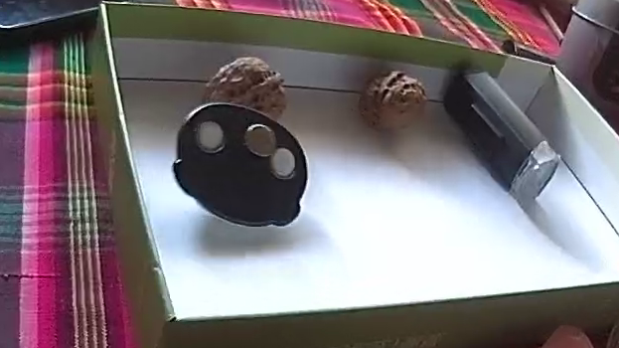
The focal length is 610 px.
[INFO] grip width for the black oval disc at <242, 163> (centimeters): 4.4
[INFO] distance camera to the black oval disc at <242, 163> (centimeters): 18.9
